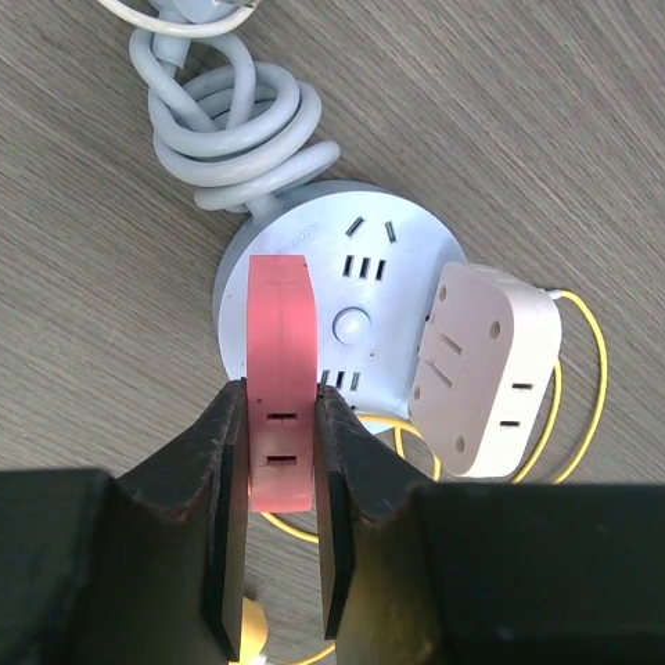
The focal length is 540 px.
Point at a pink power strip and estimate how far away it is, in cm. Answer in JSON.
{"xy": [281, 308], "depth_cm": 12.8}
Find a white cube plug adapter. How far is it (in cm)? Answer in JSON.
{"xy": [491, 340], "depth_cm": 16.8}
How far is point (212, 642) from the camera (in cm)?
9.0
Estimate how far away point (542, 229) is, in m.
0.246
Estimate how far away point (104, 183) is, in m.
0.197
